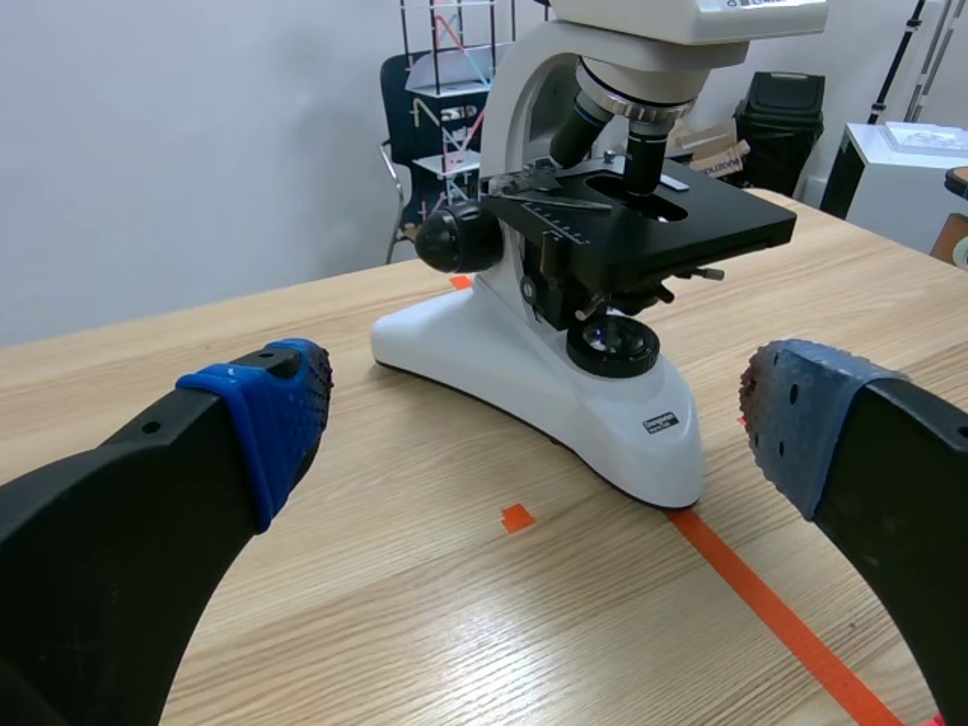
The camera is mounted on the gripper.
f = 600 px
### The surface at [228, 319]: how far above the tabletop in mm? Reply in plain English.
Its height is 0 mm.

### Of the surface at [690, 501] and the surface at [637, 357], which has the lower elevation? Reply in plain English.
It's the surface at [690, 501].

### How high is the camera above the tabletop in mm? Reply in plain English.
It's 319 mm up.

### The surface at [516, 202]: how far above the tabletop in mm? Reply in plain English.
It's 185 mm up.

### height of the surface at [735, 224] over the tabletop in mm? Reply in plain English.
Its height is 186 mm.

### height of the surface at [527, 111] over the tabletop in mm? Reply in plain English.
It's 220 mm up.

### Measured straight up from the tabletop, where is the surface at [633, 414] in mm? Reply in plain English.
Its height is 60 mm.

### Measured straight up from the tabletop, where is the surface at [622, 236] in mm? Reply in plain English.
It's 185 mm up.

